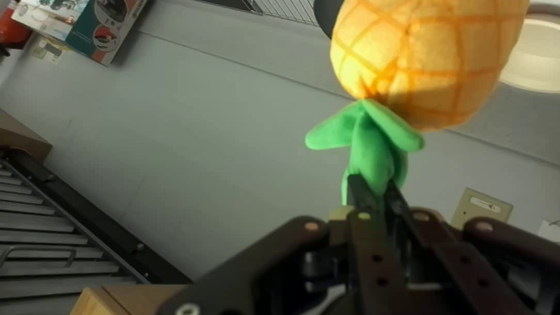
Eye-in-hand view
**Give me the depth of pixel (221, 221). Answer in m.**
0.820

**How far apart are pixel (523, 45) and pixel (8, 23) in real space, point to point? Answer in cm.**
150.0

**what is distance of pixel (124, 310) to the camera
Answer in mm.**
403

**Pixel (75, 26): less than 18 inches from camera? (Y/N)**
N

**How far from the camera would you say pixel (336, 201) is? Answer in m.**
0.715

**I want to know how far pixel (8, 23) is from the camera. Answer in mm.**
1301

